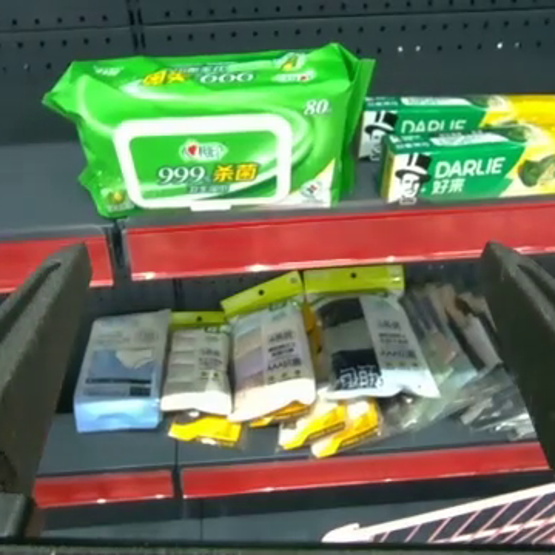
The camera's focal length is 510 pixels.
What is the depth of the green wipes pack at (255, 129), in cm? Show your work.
Real size ≈ 18.2 cm
Edges: (82, 141), (357, 122)
Size in the image = √((357 − 82)² + (141 − 122)²) = 276 px
Depth = focal length × real size / size in the image = 510 × 18.2 / 276 = 33.6 cm
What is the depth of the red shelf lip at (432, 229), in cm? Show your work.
Real size ≈ 4.0 cm
Edges: (431, 210), (434, 260)
Size in the image = √((434 − 431)² + (260 − 210)²) = 50 px
Depth = focal length × real size / size in the image = 510 × 4.0 / 50 = 40.8 cm
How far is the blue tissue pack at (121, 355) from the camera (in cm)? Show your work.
Real size ≈ 17.7 cm
Edges: (114, 429), (126, 314)
Size in the image = √((126 − 114)² + (429 − 314)²) = 116 px
Depth = focal length × real size / size in the image = 510 × 17.7 / 116 = 77.8 cm
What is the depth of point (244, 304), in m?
0.82
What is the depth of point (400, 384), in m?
0.68
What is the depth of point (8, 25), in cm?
55.3
